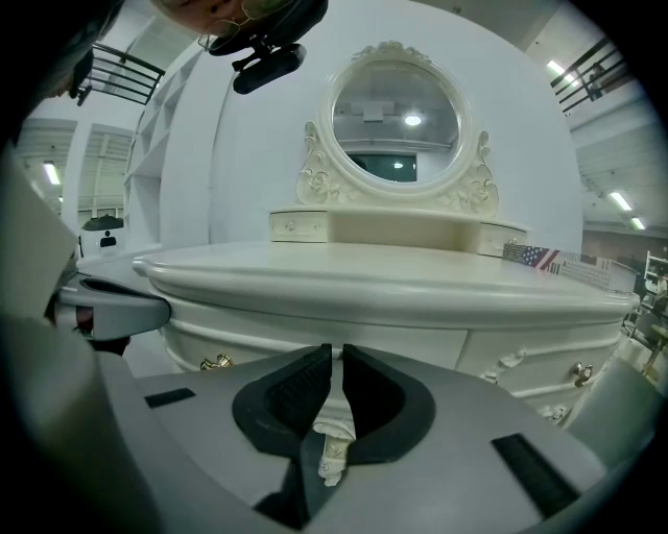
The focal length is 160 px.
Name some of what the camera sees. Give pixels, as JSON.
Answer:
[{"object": "cream-white carved dressing table", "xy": [386, 273]}]

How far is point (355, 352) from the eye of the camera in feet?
0.30

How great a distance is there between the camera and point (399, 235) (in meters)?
0.42

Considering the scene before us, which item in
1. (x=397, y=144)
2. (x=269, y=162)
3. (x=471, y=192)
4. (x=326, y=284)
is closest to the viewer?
(x=326, y=284)

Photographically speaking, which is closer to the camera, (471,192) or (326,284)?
(326,284)

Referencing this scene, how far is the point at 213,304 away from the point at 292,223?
30.7cm

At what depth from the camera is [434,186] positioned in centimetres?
38.9

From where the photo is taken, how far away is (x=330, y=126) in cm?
41.0

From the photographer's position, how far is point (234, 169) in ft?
1.74

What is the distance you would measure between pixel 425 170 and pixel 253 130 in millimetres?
685

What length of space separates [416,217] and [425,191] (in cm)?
11.8

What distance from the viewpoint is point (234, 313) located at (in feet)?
0.36

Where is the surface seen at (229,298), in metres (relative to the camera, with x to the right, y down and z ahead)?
(-0.086, 0.026, 0.109)

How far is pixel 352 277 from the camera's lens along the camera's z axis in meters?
0.09

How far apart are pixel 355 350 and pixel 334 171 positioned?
493mm

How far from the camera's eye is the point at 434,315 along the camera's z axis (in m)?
0.08

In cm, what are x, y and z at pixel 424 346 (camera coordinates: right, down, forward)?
(6.5, 6.0, 10.0)

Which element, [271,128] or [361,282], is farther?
[271,128]
